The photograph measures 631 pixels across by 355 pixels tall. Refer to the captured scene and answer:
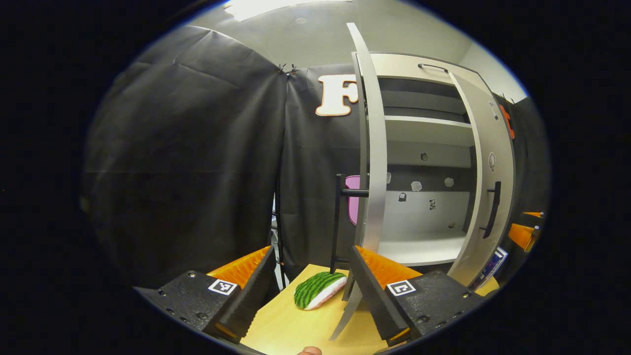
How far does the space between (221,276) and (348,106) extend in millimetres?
793

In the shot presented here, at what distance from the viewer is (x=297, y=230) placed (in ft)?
2.534

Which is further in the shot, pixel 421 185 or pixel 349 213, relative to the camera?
pixel 349 213

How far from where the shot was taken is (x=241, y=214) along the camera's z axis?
53.1 cm

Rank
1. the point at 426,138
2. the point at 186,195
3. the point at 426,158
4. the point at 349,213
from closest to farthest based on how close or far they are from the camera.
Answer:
the point at 186,195 → the point at 426,138 → the point at 426,158 → the point at 349,213

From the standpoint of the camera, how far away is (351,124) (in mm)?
672

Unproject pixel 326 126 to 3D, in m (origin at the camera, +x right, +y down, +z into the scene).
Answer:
(0.047, -0.290, 0.718)

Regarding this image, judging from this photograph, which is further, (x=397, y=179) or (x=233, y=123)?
(x=397, y=179)

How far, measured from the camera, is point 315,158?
29.33 inches

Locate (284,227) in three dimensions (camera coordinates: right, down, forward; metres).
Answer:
(-0.161, 0.273, 0.755)

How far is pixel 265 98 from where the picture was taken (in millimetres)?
610

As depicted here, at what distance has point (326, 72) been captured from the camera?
70.1cm

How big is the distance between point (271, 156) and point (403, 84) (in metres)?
0.628

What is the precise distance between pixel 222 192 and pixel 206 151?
16.3cm

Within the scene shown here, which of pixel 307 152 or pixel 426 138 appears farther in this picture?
pixel 307 152

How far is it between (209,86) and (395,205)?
86.9 cm

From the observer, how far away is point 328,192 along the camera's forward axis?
0.729 metres

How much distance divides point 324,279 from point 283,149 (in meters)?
0.723

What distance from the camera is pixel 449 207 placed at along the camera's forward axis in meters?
0.486

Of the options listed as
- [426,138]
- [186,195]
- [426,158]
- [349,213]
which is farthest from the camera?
[349,213]

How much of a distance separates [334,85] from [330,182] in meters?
0.581

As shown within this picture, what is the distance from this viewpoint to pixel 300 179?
0.774 metres

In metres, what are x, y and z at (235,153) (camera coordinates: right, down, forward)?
(-0.286, -0.105, 0.501)
